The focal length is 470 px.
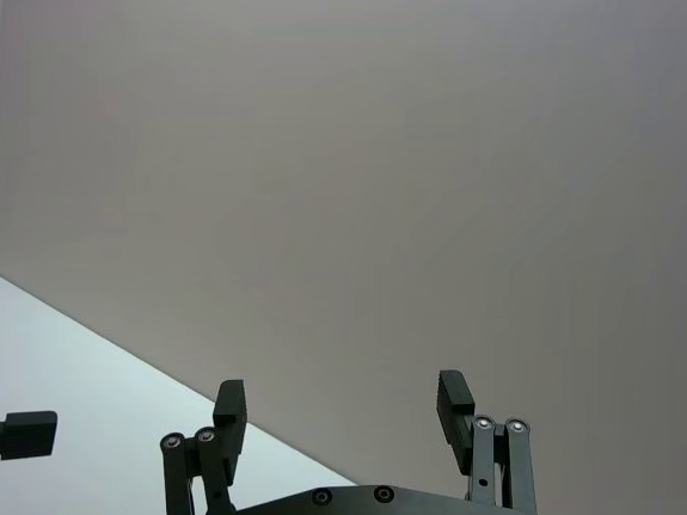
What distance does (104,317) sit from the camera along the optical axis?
597mm

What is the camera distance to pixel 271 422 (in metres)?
0.490

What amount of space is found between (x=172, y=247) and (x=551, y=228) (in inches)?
15.58

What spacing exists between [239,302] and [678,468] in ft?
1.293

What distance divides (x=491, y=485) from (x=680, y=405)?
288 millimetres

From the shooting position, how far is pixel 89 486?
1.191 ft

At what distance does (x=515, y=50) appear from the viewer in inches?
14.30

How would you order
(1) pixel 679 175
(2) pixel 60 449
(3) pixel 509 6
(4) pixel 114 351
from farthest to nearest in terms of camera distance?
(4) pixel 114 351
(2) pixel 60 449
(3) pixel 509 6
(1) pixel 679 175

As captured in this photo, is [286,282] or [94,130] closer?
[286,282]

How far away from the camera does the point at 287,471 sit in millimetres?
441

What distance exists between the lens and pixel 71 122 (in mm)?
605

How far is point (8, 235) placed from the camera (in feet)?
2.253

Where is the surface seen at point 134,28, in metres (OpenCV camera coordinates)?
(-0.246, -0.271, 0.541)

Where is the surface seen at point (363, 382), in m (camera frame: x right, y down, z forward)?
(0.019, 0.117, 0.441)

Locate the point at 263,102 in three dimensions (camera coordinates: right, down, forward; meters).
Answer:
(-0.080, -0.156, 0.467)

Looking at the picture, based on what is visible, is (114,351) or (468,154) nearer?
(468,154)

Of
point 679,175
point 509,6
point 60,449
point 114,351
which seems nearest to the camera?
point 679,175

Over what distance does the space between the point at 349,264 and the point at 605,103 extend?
23.9cm

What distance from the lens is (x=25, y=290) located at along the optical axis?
67.5cm

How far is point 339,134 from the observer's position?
0.434m

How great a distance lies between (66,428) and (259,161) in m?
0.307

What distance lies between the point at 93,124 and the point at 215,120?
0.665 feet
